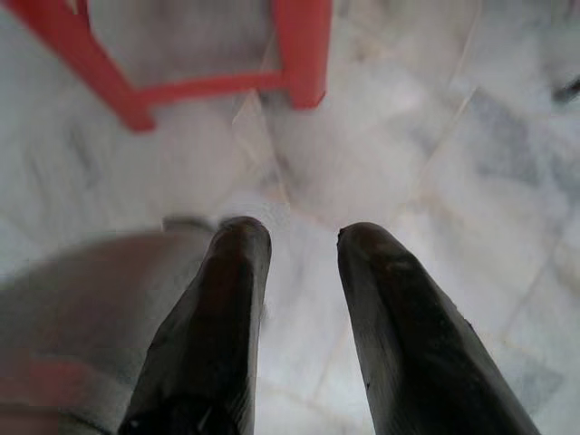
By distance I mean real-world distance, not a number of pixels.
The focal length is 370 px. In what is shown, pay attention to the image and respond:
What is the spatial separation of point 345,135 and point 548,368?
561 mm

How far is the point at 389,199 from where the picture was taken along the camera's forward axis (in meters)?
0.63

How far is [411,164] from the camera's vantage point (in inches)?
24.67

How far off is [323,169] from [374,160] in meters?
0.09

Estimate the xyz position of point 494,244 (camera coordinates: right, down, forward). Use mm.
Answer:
(369, 62, 637)

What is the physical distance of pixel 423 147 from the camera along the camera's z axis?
62.6 cm

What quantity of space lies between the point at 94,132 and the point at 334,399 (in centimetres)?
62.3

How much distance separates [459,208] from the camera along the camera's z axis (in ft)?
2.08

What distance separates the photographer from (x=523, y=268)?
2.103 feet

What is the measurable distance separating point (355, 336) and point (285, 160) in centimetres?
54.5

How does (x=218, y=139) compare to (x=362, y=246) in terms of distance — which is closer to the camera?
(x=362, y=246)

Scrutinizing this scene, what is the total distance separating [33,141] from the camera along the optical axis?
61.5cm

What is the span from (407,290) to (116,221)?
64.1cm

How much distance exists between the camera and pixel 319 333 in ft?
2.08

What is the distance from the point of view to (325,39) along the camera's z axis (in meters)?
0.41

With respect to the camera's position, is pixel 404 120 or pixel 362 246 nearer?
pixel 362 246

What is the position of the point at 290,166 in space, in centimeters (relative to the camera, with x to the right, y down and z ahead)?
(0.7, -7.4, 62.1)

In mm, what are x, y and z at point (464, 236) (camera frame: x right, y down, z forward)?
(314, 49, 635)

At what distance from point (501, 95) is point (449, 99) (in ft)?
0.31

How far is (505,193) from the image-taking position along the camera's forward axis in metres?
0.63
